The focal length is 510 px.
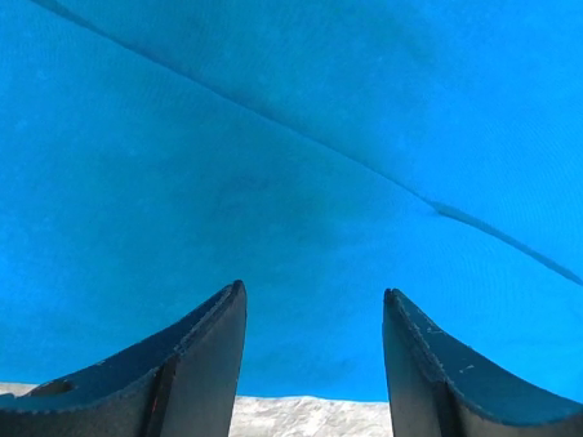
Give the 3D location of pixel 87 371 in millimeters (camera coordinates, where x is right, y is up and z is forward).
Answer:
(-34, -26, 86)

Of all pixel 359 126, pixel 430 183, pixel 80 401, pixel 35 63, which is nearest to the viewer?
pixel 80 401

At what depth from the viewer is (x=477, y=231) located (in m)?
0.235

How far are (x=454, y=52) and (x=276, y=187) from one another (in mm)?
83

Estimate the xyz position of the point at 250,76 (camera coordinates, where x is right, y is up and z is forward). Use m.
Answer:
(-0.013, 0.045, 0.163)

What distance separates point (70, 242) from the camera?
0.552 feet

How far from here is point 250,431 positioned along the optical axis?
0.810 ft

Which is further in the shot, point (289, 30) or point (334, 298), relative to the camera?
point (334, 298)

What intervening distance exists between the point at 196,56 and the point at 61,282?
8.7cm

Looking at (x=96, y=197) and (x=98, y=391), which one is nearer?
(x=98, y=391)

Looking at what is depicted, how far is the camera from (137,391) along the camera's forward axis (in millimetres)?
73

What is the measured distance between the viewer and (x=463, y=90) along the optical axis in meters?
0.195

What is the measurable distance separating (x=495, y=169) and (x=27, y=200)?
183 millimetres

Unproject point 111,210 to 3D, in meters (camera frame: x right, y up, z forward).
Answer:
(-0.058, 0.002, 0.168)

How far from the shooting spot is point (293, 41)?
16.3 centimetres

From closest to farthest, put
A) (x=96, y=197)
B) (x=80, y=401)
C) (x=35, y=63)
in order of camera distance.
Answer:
1. (x=80, y=401)
2. (x=35, y=63)
3. (x=96, y=197)

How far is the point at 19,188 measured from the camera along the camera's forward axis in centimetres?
15.5

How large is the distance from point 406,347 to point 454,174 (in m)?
0.131

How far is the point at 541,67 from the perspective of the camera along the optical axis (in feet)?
0.664

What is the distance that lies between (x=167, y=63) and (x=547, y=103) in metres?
0.160

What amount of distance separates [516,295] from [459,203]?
8.5 centimetres

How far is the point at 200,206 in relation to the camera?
179 mm
